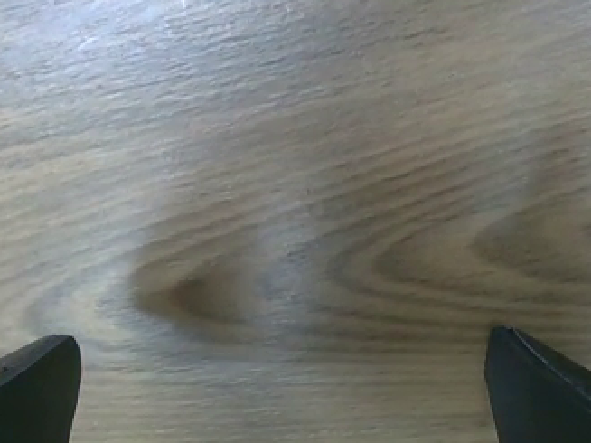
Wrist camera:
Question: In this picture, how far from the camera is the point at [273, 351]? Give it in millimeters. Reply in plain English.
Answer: The point at [273, 351] lies at roughly 160 mm from the camera.

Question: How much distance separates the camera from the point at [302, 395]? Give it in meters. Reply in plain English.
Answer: The z-distance from the camera to the point at [302, 395] is 0.16 m.

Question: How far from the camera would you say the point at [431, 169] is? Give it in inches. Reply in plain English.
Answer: Looking through the camera, the point at [431, 169] is about 6 in away.

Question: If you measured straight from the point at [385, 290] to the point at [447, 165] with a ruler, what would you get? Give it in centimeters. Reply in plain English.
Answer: A string stretched from the point at [385, 290] to the point at [447, 165] would measure 3 cm.

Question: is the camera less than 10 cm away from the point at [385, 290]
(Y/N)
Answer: N

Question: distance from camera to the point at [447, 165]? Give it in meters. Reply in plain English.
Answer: The point at [447, 165] appears at a camera distance of 0.14 m.

